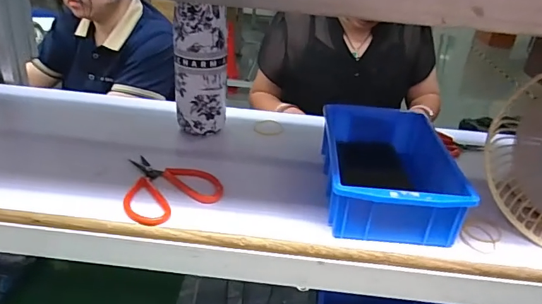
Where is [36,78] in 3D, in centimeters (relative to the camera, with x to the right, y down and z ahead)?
(-58.1, -18.3, 109.8)

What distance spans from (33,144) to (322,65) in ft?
2.121

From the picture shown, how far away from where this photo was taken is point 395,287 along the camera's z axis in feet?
1.477

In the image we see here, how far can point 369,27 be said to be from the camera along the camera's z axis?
1.028m

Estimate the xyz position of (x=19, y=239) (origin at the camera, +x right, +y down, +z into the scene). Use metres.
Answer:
(-0.249, 0.087, 0.442)

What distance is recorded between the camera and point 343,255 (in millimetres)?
419

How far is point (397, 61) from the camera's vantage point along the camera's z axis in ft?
3.532

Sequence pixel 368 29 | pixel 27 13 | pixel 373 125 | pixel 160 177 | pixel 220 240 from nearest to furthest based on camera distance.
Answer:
pixel 220 240, pixel 160 177, pixel 373 125, pixel 27 13, pixel 368 29

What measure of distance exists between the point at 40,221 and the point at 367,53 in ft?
2.693

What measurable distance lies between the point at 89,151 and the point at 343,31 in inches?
24.72

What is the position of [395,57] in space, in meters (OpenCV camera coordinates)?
(0.306, -0.233, 1.068)

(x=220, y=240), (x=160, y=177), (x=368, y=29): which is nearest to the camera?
(x=220, y=240)

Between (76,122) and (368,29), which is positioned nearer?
(76,122)

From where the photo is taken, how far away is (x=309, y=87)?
1.080 metres

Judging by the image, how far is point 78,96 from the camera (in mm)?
771

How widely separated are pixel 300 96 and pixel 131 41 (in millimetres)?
427

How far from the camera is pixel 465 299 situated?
1.401 ft

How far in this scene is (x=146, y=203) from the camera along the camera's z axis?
0.470 m

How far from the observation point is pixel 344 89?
41.90 inches

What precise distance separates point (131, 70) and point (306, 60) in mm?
414

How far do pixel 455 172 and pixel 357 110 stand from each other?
0.164 m

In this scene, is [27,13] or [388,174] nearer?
[388,174]

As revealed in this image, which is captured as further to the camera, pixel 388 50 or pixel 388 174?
pixel 388 50
